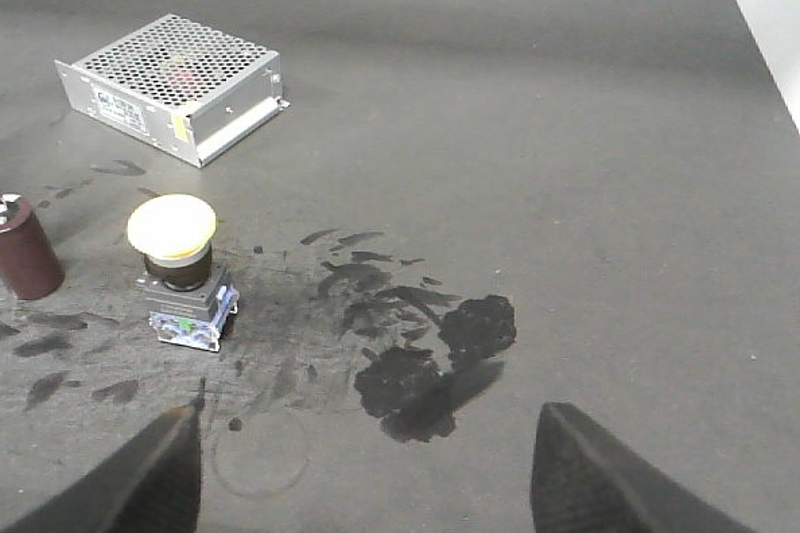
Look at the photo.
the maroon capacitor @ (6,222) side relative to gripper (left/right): left
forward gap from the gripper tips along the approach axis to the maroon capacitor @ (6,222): 22.4 centimetres
